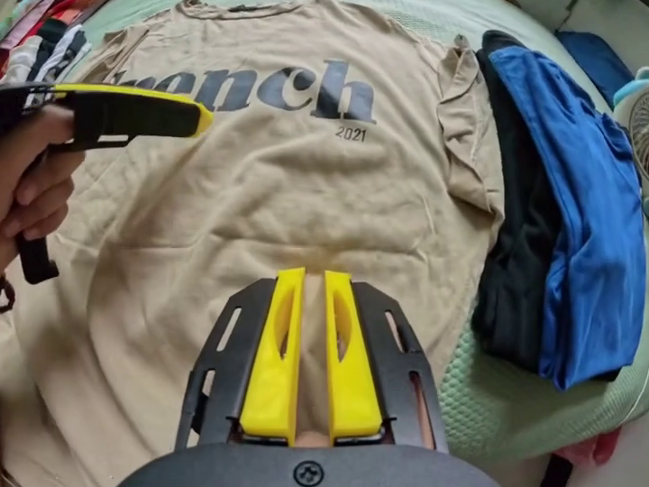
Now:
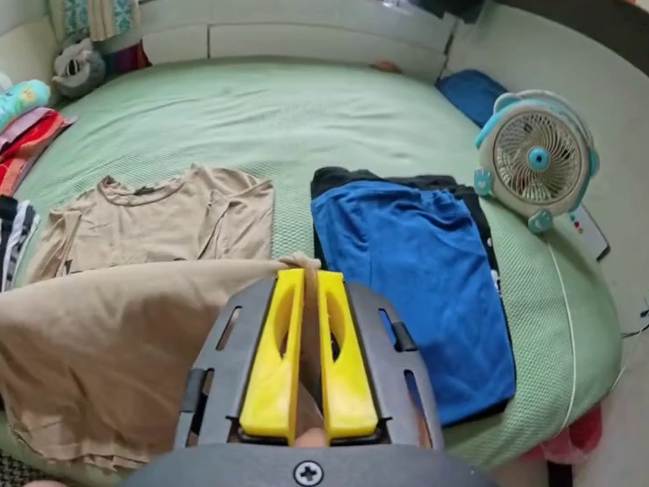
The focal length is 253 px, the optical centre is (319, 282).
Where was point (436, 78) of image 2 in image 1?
[555, 28]
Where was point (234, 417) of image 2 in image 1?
on the gripper
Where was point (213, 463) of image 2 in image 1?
on the gripper
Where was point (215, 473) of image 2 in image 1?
on the gripper
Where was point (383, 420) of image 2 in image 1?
on the gripper
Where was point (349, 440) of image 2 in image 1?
on the gripper
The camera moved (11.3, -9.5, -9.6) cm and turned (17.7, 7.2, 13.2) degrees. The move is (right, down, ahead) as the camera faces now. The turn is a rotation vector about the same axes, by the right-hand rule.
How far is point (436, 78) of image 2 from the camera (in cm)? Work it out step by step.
In image 1: (555, 28)
Lens distortion: too large to triangulate
Estimated depth ~ 117.0 cm
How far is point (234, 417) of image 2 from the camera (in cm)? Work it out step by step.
In image 1: it moves with the camera, so can't triangulate
Estimated depth ~ 6.1 cm
